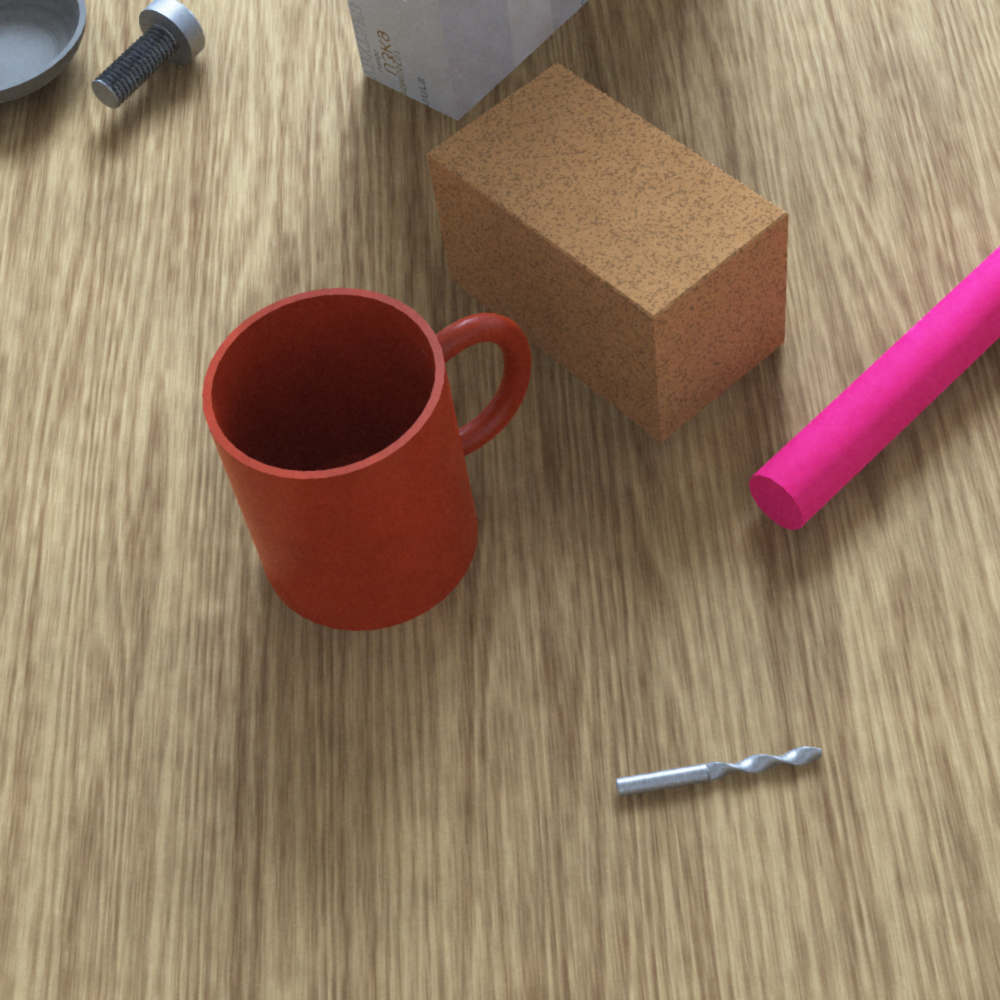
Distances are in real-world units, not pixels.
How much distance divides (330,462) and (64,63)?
0.859 ft

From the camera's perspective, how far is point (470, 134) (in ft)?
2.217

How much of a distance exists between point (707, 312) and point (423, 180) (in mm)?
182

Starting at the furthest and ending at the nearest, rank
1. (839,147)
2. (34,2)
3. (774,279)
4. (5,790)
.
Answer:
(34,2), (839,147), (774,279), (5,790)

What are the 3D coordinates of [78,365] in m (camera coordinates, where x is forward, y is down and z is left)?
(0.726, -0.054, 0.171)

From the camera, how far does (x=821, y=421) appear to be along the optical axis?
2.098 ft

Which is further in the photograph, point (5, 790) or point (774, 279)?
point (774, 279)

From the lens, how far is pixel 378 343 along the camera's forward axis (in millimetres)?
625

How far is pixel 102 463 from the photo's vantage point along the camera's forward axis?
0.695 meters

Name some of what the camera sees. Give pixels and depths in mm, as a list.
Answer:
- mug (342, 411): 659 mm
- bolt (151, 50): 804 mm

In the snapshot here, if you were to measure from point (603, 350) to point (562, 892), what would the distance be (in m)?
0.201

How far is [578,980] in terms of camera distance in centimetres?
55.5

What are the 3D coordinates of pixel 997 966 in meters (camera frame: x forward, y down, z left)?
(0.543, 0.141, -0.151)

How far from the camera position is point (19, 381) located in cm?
72.5

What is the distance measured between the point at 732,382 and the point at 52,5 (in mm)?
390

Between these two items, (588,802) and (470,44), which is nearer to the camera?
(588,802)

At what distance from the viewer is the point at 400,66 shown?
784 mm

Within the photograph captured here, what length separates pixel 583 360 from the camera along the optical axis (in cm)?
67.9
